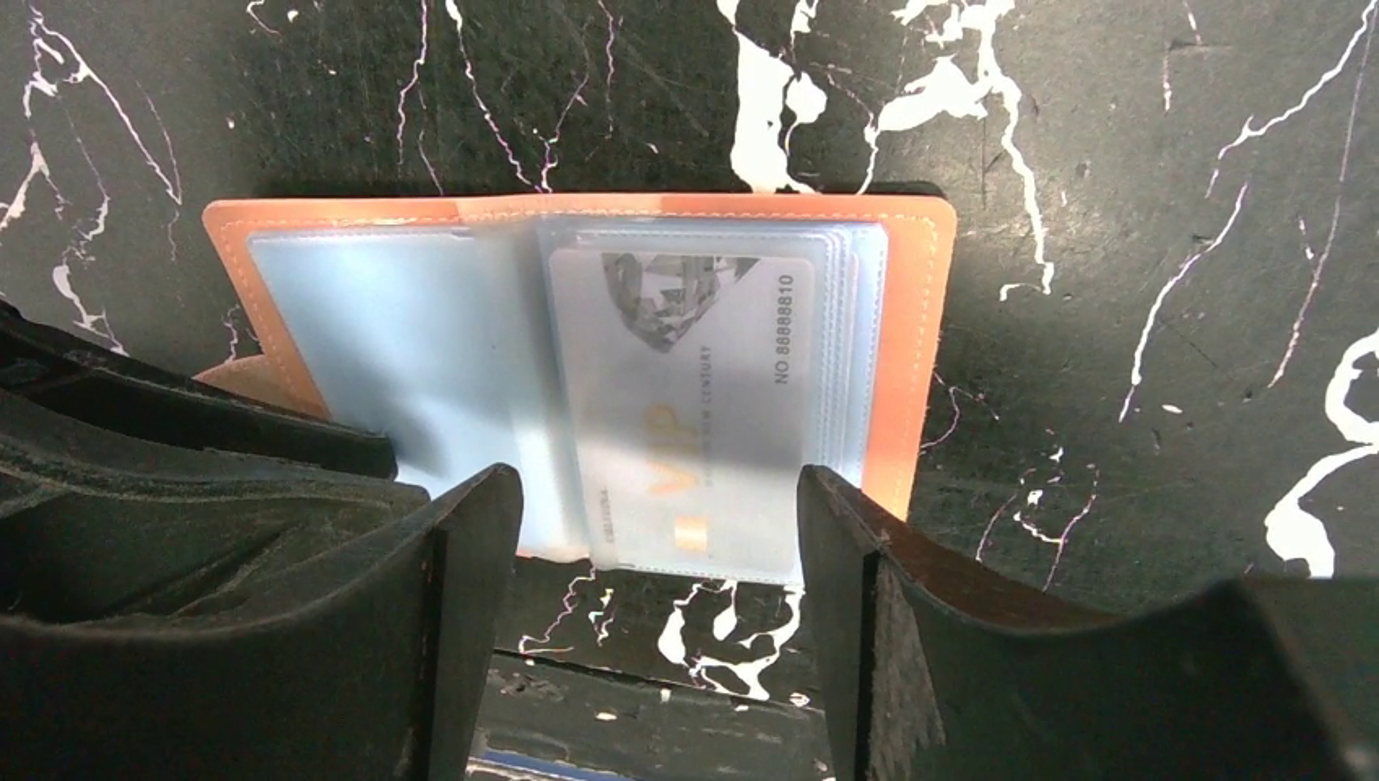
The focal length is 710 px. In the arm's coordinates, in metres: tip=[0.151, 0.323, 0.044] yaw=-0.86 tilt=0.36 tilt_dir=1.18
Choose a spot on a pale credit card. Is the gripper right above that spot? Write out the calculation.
Pale credit card: pixel (682, 326)
Going straight down, the gripper lands at: (667, 437)
Error right in the image ≈ 0.004 m
Error up in the image ≈ 0.029 m
Image right, in the arm's axes = (cos(yaw), sin(yaw)) = (cos(-0.86), sin(-0.86)) = (0.652, -0.758)
Image up, in the arm's axes = (-sin(yaw), cos(yaw)) = (0.758, 0.652)
Move = error right × image right + error up × image up = 0.004 × (0.652, -0.758) + 0.029 × (0.758, 0.652) = (0.025, 0.016) m
New position = tip + move = (0.151, 0.323) + (0.025, 0.016) = (0.176, 0.339) m
Length of the move = √(0.025² + 0.016²) = 0.030 m
Lined up (within 0.02 m)? 0.030 ≥ 0.02, so no
